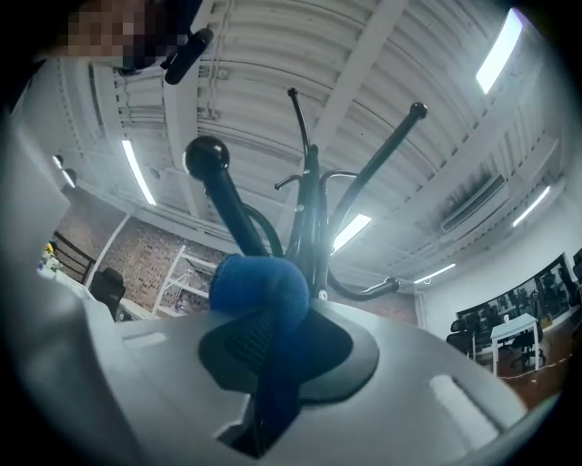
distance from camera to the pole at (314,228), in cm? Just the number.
14.4
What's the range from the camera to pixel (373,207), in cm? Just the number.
202.0
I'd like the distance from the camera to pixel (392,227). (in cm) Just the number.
200.1
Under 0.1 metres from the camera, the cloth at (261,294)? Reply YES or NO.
YES.
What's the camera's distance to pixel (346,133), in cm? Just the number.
127.9
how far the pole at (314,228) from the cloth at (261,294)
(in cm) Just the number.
8.9
